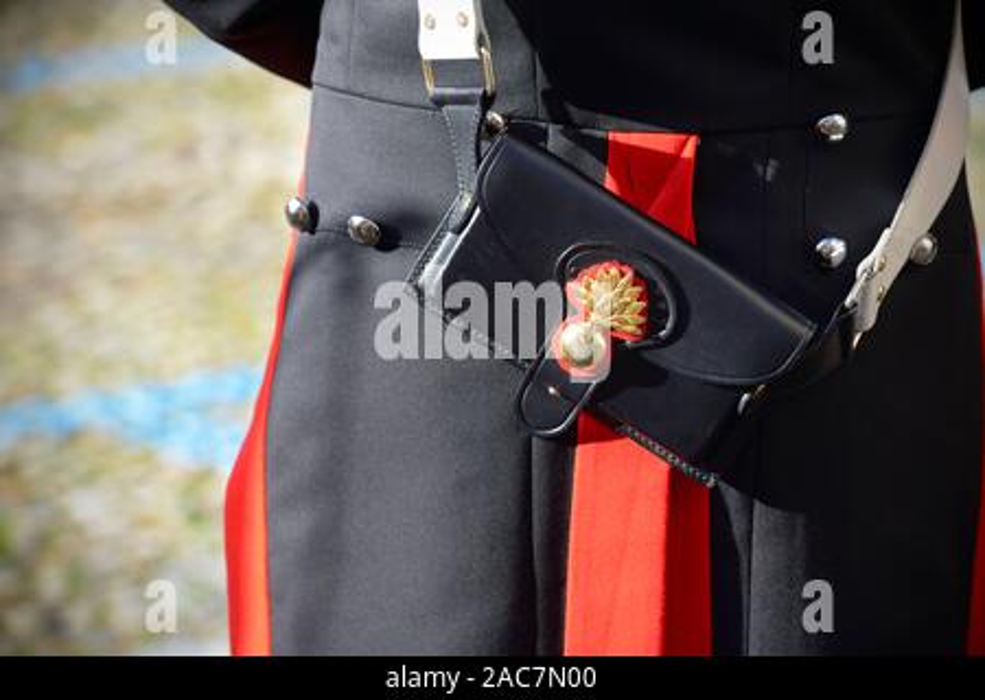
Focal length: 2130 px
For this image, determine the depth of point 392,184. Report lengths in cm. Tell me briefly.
I'd say 112.5 centimeters.
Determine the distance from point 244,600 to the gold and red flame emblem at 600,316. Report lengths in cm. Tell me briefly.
It comes to 28.0 centimeters.
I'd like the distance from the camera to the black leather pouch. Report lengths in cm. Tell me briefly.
110.3 centimeters.
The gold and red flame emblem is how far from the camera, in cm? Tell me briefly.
Maybe 108.7 centimeters.
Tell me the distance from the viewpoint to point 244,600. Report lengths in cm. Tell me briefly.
120.8 centimeters or so.
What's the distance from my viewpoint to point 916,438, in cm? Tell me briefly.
Close to 112.9 centimeters.
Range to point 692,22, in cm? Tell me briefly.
That's 107.6 centimeters.
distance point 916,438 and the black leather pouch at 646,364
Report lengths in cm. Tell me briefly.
Around 15.2 centimeters.
